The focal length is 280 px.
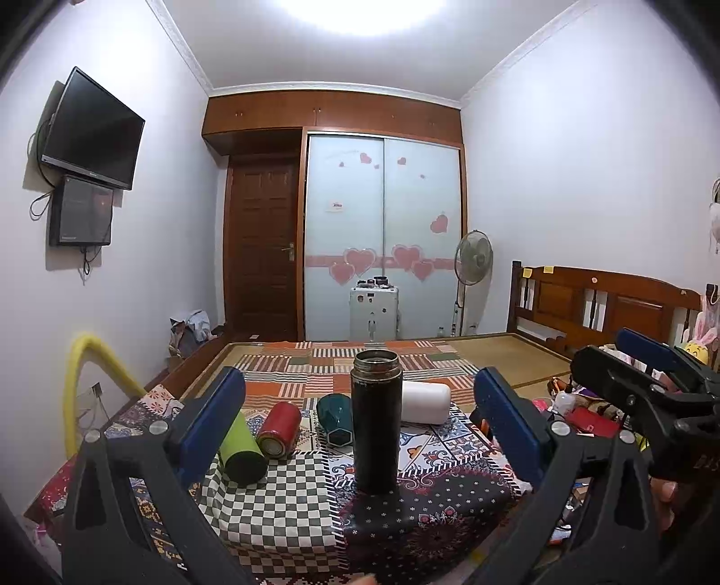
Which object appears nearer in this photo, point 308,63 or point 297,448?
point 297,448

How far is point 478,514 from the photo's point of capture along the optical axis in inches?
10.13

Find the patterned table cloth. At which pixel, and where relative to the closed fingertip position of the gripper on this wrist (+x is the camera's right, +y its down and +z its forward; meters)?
(279, 509), offset (-0.107, 0.258, 0.142)

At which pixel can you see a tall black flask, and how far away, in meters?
(376, 423), 0.302 meters

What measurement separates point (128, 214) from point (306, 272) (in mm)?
1567

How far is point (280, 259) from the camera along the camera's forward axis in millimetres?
2927

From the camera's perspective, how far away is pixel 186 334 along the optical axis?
5.788 feet

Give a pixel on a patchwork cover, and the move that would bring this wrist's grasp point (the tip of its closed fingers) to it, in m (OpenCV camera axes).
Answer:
(342, 360), offset (-0.087, 0.317, 1.222)

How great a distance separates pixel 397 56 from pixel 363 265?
189.7cm

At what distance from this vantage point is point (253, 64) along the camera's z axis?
5.396 feet

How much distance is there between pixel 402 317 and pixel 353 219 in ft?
3.309

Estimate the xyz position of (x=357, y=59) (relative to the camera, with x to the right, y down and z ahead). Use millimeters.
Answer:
(-19, -1931, 1713)

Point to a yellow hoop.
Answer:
[86,383]

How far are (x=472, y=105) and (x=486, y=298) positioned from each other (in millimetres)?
1881

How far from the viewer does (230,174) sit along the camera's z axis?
2723mm

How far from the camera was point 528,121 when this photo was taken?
1.412 m

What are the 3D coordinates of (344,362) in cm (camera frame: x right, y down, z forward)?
(-7.8, 35.7, 133.9)

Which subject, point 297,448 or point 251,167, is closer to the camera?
point 297,448

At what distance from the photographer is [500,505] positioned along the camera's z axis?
26.2 cm

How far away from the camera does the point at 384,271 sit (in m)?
2.488

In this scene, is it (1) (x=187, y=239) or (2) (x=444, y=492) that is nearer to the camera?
(2) (x=444, y=492)
